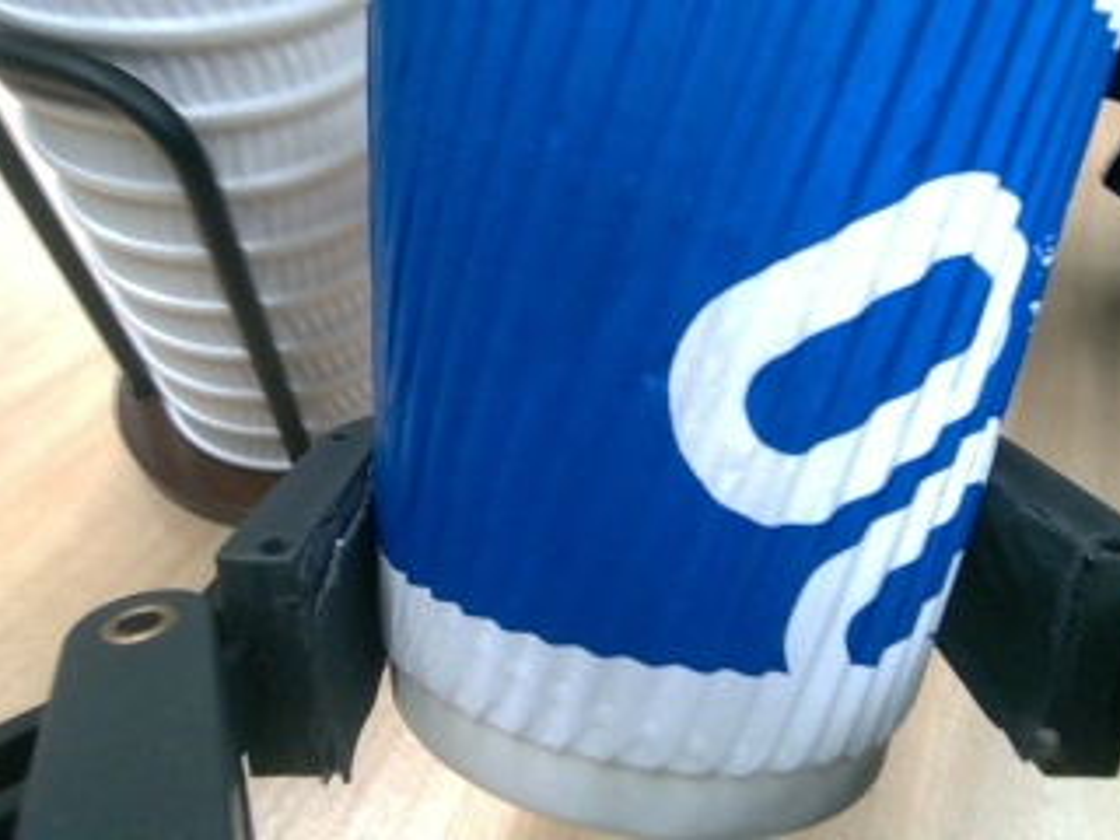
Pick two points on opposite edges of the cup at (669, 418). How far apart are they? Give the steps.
Physical span ≈ 5.3 cm
Edges: (379, 418), (999, 418)
Span in pixels = 999 - 379 = 620 px
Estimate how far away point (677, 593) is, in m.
0.060
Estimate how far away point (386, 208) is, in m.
0.062
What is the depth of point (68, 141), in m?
0.139
